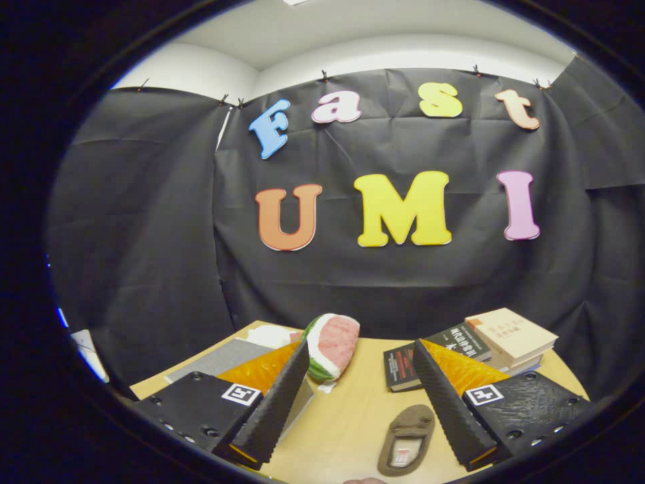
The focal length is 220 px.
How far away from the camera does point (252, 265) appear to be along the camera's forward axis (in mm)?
1017

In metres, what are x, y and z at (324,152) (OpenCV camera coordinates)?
(-0.010, -0.446, 0.880)

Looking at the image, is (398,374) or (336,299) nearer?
(398,374)

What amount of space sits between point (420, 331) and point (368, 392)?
441 mm

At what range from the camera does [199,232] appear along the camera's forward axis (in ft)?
3.287

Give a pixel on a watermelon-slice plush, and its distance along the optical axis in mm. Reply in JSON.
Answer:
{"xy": [333, 346], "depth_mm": 509}

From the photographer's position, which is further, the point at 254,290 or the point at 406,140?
the point at 254,290

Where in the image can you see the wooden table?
[350, 417]

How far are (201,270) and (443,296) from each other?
1.130 metres

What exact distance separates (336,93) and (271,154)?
0.485 m

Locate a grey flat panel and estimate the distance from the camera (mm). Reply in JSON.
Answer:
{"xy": [219, 359], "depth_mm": 371}

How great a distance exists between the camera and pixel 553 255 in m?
0.487

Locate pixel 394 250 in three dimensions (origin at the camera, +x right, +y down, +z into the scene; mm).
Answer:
(266, 36, 780)

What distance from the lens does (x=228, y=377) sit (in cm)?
8.6

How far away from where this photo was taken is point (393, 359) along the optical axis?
483 millimetres

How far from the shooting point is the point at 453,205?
677mm

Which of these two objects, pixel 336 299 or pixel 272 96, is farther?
pixel 272 96

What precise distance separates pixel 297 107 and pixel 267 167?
406mm

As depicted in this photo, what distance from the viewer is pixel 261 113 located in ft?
3.335

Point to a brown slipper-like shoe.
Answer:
(408,440)

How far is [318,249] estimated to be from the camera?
0.899 m
